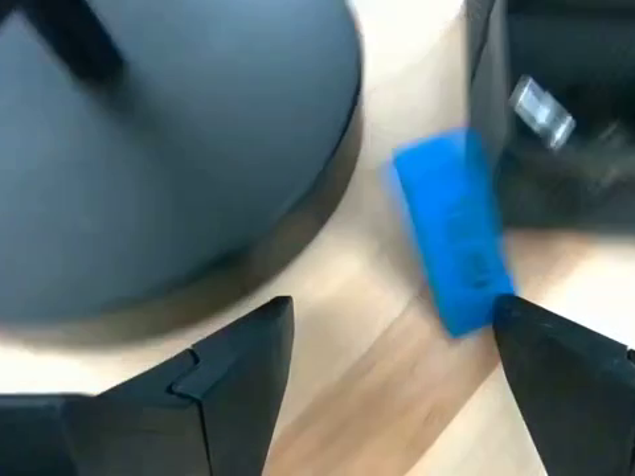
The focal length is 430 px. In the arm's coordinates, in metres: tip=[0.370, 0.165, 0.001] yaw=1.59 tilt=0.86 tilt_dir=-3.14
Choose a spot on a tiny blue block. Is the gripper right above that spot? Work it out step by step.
Tiny blue block: at (453, 249)
Spot straight below the gripper: (396, 319)
Error right in the picture ≈ 0.013 m
Error up in the picture ≈ 0.013 m
Picture right, in the arm's axes = (cos(yaw), sin(yaw)) = (cos(1.59), sin(1.59)) = (-0.019, 1.000)
Picture up, in the arm's axes = (-sin(yaw), cos(yaw)) = (-1.000, -0.019)
Move = error right × picture right + error up × picture up = 0.013 × (-0.019, 1.000) + 0.013 × (-1.000, -0.019) = (-0.013, 0.013) m
Target = tip + move = (0.370, 0.165) + (-0.013, 0.013) = (0.357, 0.178) m
Length of the move = √((-0.013)² + 0.013²) = 0.018 m
Lined up (within 0.02 m)? 0.018 < 0.02, so yes
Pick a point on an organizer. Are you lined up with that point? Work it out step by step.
Organizer: at (619, 119)
Spot straight below the gripper: (396, 319)
Error right in the picture ≈ 0.062 m
Error up in the picture ≈ 0.050 m
Picture right, in the arm's axes = (cos(yaw), sin(yaw)) = (cos(1.59), sin(1.59)) = (-0.019, 1.000)
Picture up, in the arm's axes = (-sin(yaw), cos(yaw)) = (-1.000, -0.019)
Move = error right × picture right + error up × picture up = 0.062 × (-0.019, 1.000) + 0.050 × (-1.000, -0.019) = (-0.051, 0.061) m
Target = tip + move = (0.370, 0.165) + (-0.051, 0.061) = (0.319, 0.226) m
Length of the move = √((-0.051)² + 0.061²) = 0.080 m
Lined up (within 0.02 m)? 0.080 ≥ 0.02, so no
